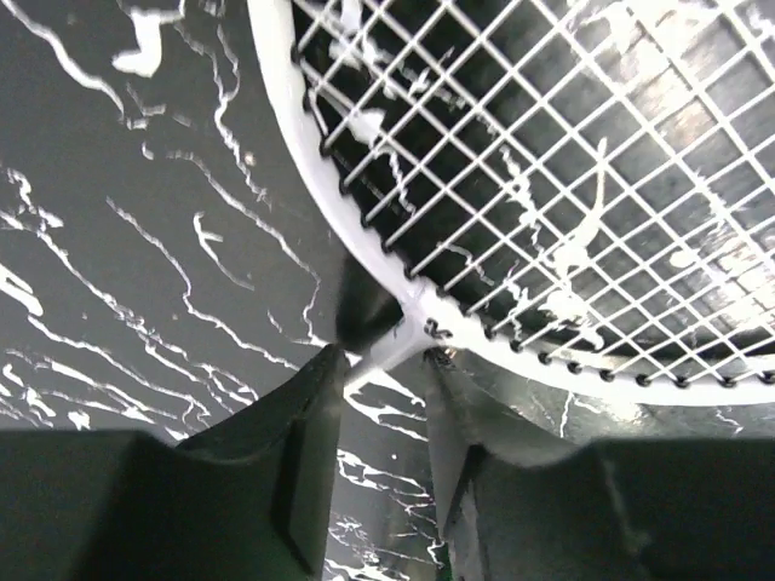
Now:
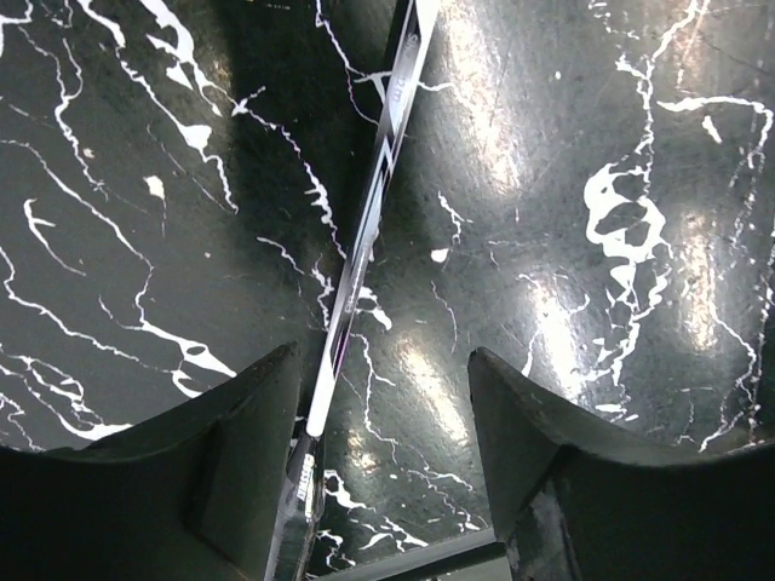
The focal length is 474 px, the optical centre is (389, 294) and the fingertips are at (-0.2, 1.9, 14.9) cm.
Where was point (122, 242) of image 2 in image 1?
[288, 255]
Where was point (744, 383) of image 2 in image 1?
out of view
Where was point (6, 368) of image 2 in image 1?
[192, 375]
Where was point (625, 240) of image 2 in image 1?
out of view
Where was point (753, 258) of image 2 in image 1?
out of view
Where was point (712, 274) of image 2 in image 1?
out of view
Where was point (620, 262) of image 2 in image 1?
out of view
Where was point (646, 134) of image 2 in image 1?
out of view
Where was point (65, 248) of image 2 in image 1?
[234, 263]
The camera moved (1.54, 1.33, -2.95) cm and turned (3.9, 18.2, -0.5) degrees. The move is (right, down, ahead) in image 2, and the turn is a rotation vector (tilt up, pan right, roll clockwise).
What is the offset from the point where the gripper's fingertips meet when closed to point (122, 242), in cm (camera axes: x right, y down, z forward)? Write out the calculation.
In image 1: (288, 255)
Lens distortion: small
With the camera's turn undone = (288, 255) rotated by (-3.9, -18.2, 0.5) degrees = (114, 283)
Disparity in y = 283 - 242 = 41 px
Pixels from centre = 283 - 294 = -11 px
Depth = (focal length · move down - pixels from centre · move ahead) / disparity = (474 · 1.33 - (-11) · (-2.95)) / 41 = (630.42 - 32.45) / 41 = 597.97 / 41 = 14.6 cm
Right of the camera = (x - centre x) · depth / focal length = (122 - 389) · 14.6 / 474 = -8.2 cm
Down from the camera = (y - centre y) · depth / focal length = (242 - 294) · 14.6 / 474 = -1.6 cm
From the fingertips = (right, down, depth) - fingertips = (-8.2, -1.6, 14.6) - (-0.2, 1.9, 14.9) = (-8.0, -3.5, -0.3) cm
Is that point where the fingertips would close? no
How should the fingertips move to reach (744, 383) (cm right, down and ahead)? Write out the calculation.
In image 1: out of view, so can't triangulate
Depth by eye ≈ 22.0 cm
Right of the camera ≈ 16.7 cm
Down from the camera ≈ 4.2 cm
From the fingertips = (right, down, depth) - fingertips = (16.7, 4.2, 22.0) - (-0.2, 1.9, 14.9) = (16.9, 2.3, 7.1) cm
Is that point where the fingertips would close? no
